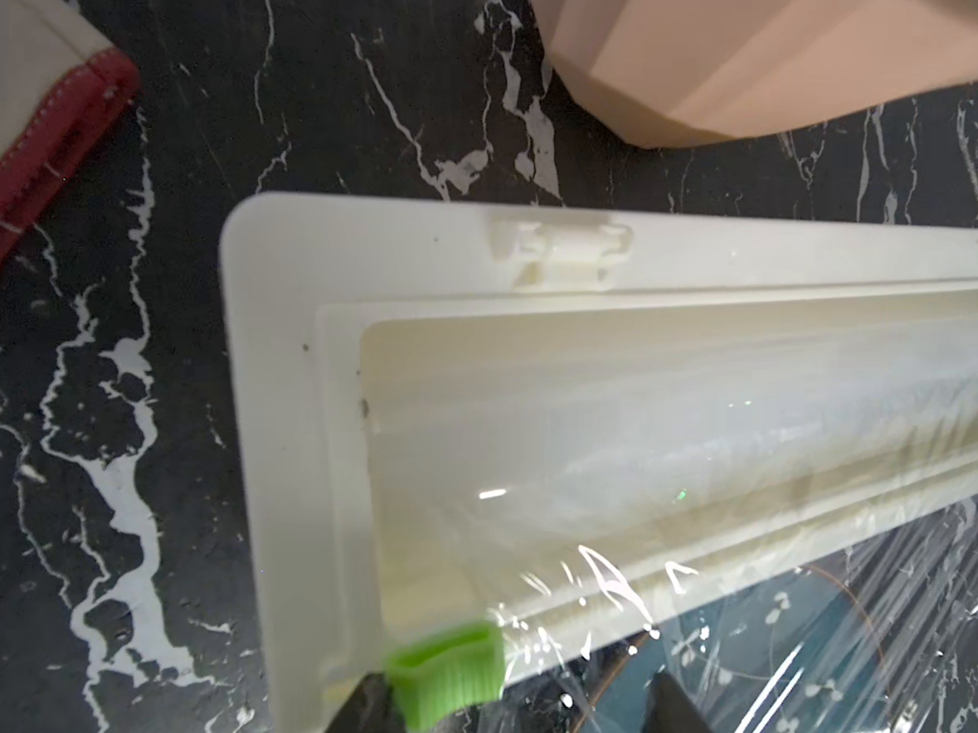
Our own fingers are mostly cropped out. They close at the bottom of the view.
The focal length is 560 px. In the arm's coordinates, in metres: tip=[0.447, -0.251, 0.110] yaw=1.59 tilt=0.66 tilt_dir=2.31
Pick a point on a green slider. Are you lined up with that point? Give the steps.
Green slider: at (450, 672)
Spot straight below the gripper: (496, 676)
Error right in the picture ≈ -0.009 m
Error up in the picture ≈ 0.003 m
Picture right, in the arm's axes = (cos(yaw), sin(yaw)) = (cos(1.59), sin(1.59)) = (-0.019, 1.000)
Picture up, in the arm's axes = (-sin(yaw), cos(yaw)) = (-1.000, -0.019)
Move = error right × picture right + error up × picture up = -0.009 × (-0.019, 1.000) + 0.003 × (-1.000, -0.019) = (-0.003, -0.009) m
New position = tip + move = (0.447, -0.251) + (-0.003, -0.009) = (0.444, -0.260) m
Distance to move = √((-0.003)² + (-0.009)²) = 0.009 m
Lined up (within 0.02 m)? 0.009 < 0.02, so yes
